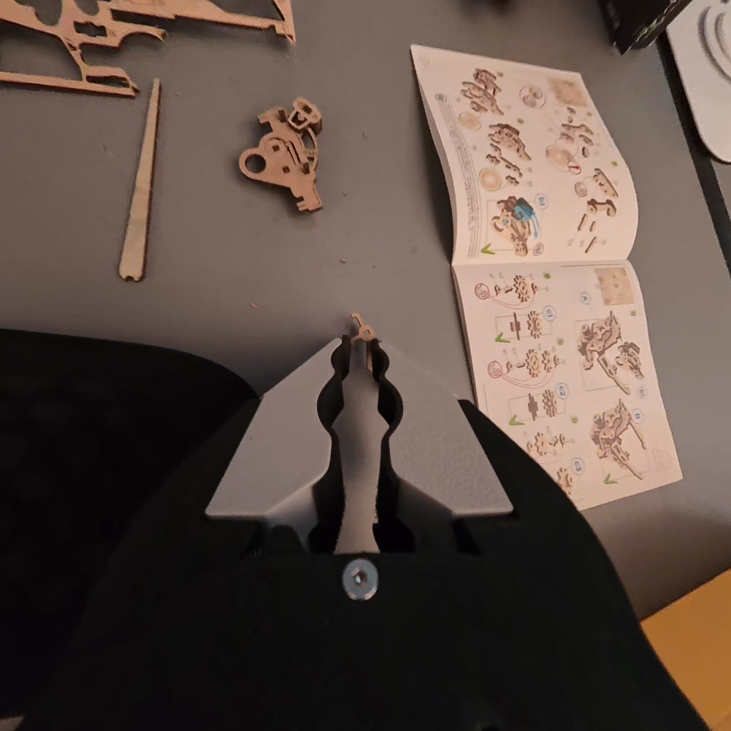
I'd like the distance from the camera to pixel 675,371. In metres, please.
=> About 0.216 m.
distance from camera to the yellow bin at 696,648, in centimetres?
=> About 15.2 cm.
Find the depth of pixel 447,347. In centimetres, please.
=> About 17.6 cm.
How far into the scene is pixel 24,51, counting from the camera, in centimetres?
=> About 14.2 cm.
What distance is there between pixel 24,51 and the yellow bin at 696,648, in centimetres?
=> About 43.0 cm.
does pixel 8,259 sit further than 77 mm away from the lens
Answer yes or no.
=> Yes.
